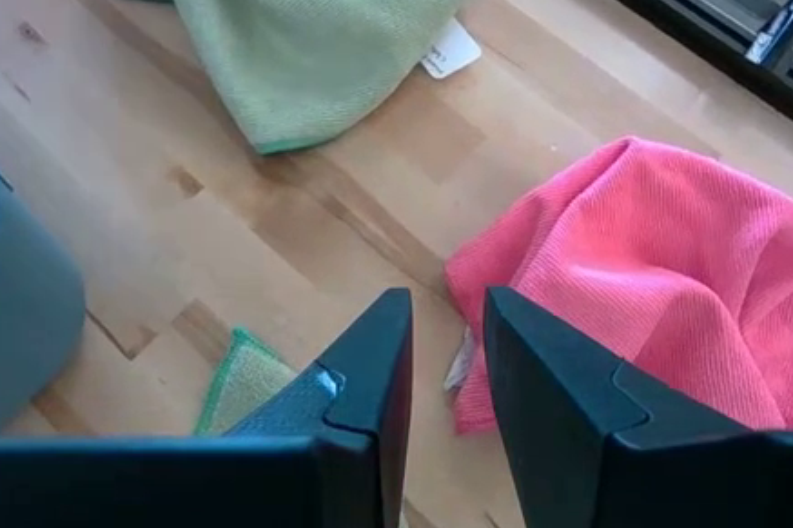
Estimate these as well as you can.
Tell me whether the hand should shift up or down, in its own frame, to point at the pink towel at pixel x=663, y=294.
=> Down
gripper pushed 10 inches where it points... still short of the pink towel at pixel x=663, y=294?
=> No
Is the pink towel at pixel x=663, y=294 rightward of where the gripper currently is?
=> Yes
